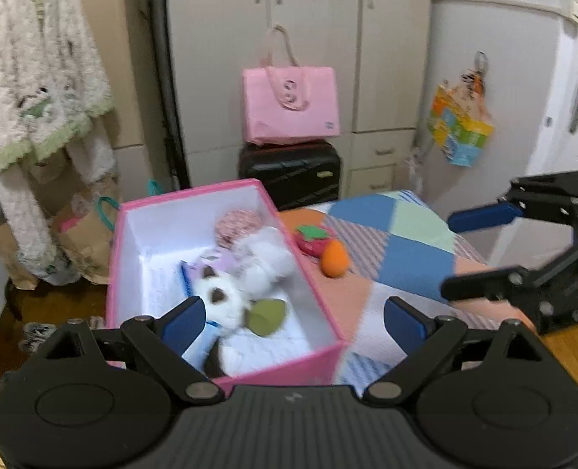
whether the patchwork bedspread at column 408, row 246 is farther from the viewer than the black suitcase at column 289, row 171 No.
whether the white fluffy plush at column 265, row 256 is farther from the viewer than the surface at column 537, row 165 No.
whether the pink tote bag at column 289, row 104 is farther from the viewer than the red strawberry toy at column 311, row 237 Yes.
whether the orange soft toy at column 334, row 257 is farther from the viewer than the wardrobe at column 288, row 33 No.
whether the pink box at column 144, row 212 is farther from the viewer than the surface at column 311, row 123 No.
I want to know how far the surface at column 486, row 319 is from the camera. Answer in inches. 14.8 inches.
